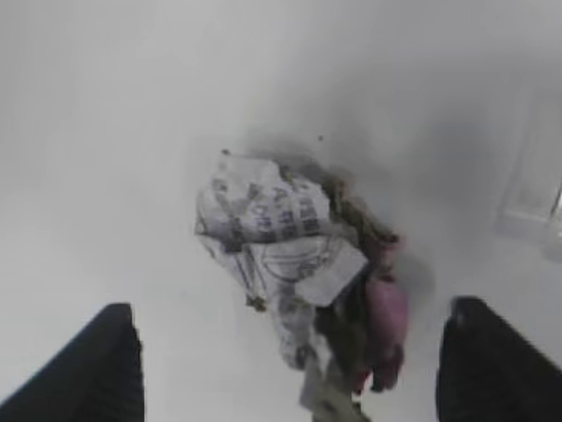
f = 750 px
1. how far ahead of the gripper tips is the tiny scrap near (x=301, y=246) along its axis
It's 31 mm.
